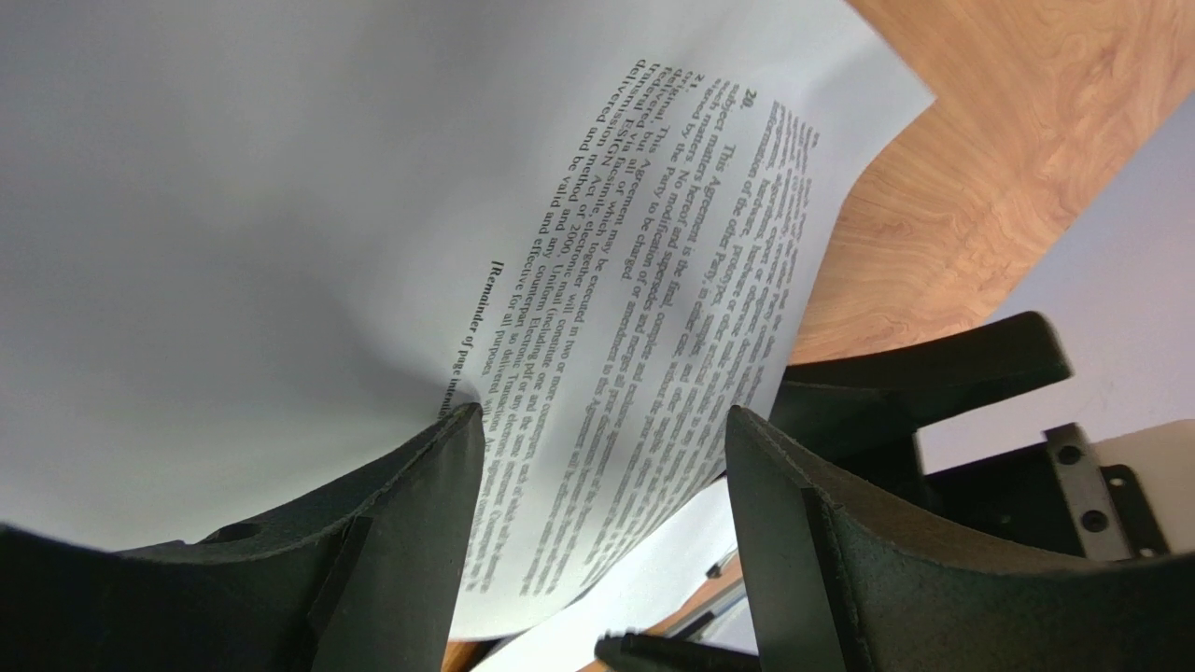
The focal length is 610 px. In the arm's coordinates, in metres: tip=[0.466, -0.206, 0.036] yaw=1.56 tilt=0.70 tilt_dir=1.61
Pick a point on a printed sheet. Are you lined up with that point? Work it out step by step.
Printed sheet: at (632, 253)
Going straight down, the gripper lands at: (571, 387)
Offset right in the picture ≈ 0.023 m
Offset up in the picture ≈ 0.030 m
Picture right, in the arm's axes = (cos(yaw), sin(yaw)) = (cos(1.56), sin(1.56)) = (0.011, 1.000)
Picture up, in the arm's axes = (-sin(yaw), cos(yaw)) = (-1.000, 0.011)
Move = offset right × picture right + offset up × picture up = 0.023 × (0.011, 1.000) + 0.030 × (-1.000, 0.011) = (-0.030, 0.023) m
Target = tip + move = (0.466, -0.206) + (-0.030, 0.023) = (0.436, -0.183) m
Distance to move = √((-0.030)² + 0.023²) = 0.038 m
Lined up (within 0.02 m)? 0.038 ≥ 0.02, so no
